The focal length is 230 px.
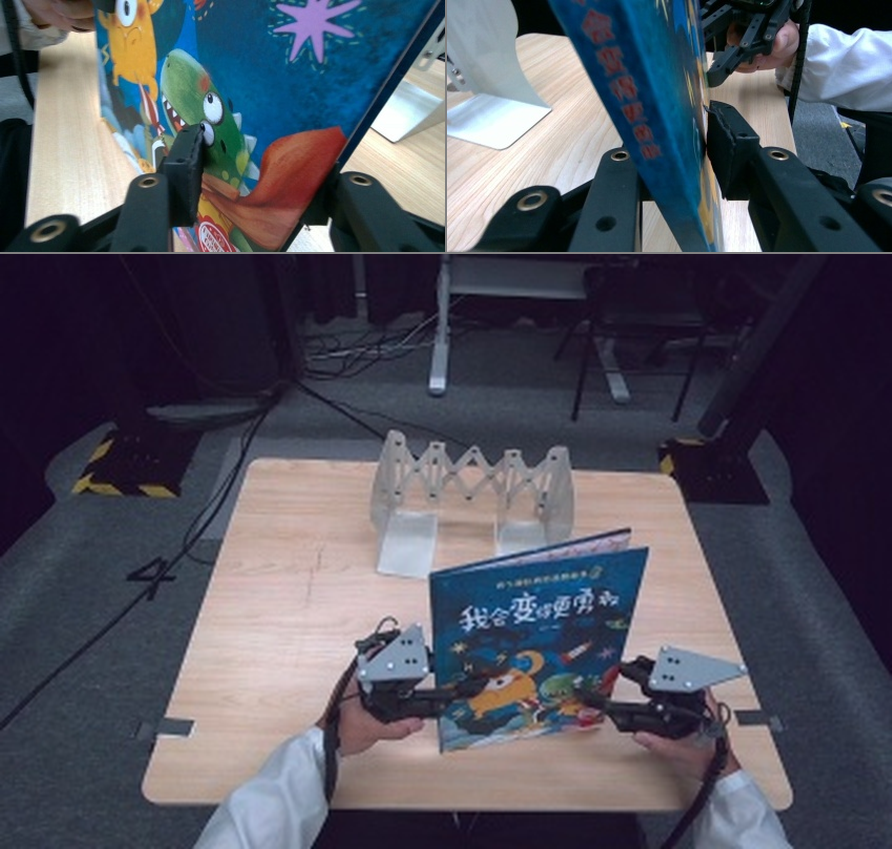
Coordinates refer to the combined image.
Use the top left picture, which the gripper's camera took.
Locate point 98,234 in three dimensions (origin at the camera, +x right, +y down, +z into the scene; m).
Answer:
(-0.034, 0.030, 0.062)

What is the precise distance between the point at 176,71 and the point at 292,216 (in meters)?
0.077

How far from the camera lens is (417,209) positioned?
0.183 meters

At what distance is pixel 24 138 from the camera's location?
11.83 inches

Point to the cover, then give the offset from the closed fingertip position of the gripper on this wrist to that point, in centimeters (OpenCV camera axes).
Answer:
(273, 105), offset (0.7, -1.3, -4.3)

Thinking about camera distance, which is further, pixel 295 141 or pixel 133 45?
pixel 133 45

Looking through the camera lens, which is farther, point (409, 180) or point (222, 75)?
point (409, 180)

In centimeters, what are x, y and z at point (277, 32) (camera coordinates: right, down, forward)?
(1.5, -2.6, 6.3)

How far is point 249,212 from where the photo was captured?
85mm

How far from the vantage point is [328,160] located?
0.207ft

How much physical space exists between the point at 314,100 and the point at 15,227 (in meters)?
0.314

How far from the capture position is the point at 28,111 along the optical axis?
41.52 inches

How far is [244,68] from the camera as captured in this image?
74 millimetres

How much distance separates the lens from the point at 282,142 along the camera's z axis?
0.070 meters

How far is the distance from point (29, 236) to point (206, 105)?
6.4 centimetres

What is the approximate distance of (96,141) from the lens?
22.3 centimetres

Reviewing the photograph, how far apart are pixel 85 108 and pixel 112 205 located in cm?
13.7

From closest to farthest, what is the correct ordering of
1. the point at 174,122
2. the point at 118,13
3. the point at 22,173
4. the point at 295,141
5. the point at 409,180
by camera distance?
1. the point at 295,141
2. the point at 174,122
3. the point at 118,13
4. the point at 409,180
5. the point at 22,173
